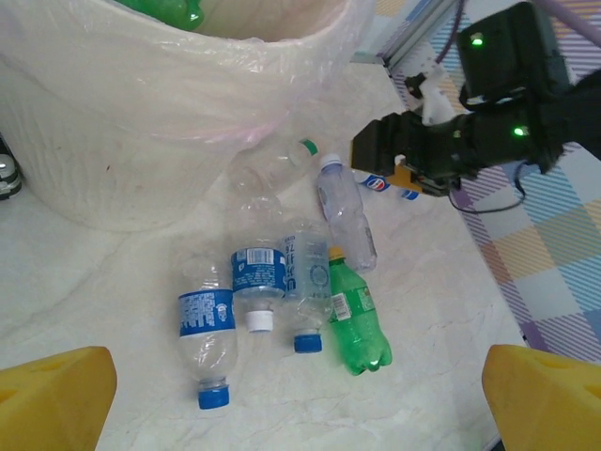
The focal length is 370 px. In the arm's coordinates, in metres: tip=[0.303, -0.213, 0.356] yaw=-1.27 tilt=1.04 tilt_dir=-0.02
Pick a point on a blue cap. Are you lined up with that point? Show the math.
Blue cap: pixel (305, 343)
Going straight down, the gripper lands at: (132, 411)
Gap right in the image ≈ 0.169 m
Gap up in the image ≈ 0.072 m
Image right, in the arm's axes = (cos(yaw), sin(yaw)) = (cos(-1.27), sin(-1.27)) = (0.296, -0.955)
Image up, in the arm's axes = (-sin(yaw), cos(yaw)) = (0.955, 0.296)
Move = gap right × image right + gap up × image up = 0.169 × (0.296, -0.955) + 0.072 × (0.955, 0.296) = (0.119, -0.140) m
Goal = tip + move = (0.303, -0.213) + (0.119, -0.140) = (0.422, -0.353) m
Length of the move = √(0.119² + (-0.140)²) = 0.184 m
Lined up (within 0.02 m)? 0.184 ≥ 0.02, so no
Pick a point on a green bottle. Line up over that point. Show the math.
Green bottle: pixel (362, 340)
Going straight down, the gripper lands at: (132, 411)
Gap right in the image ≈ 0.239 m
Gap up in the image ≈ 0.079 m
Image right, in the arm's axes = (cos(yaw), sin(yaw)) = (cos(-1.27), sin(-1.27)) = (0.296, -0.955)
Image up, in the arm's axes = (-sin(yaw), cos(yaw)) = (0.955, 0.296)
Move = gap right × image right + gap up × image up = 0.239 × (0.296, -0.955) + 0.079 × (0.955, 0.296) = (0.146, -0.205) m
Goal = tip + move = (0.303, -0.213) + (0.146, -0.205) = (0.449, -0.418) m
Length of the move = √(0.146² + (-0.205)²) = 0.252 m
Already lined up (within 0.02 m)? 0.252 ≥ 0.02, so no
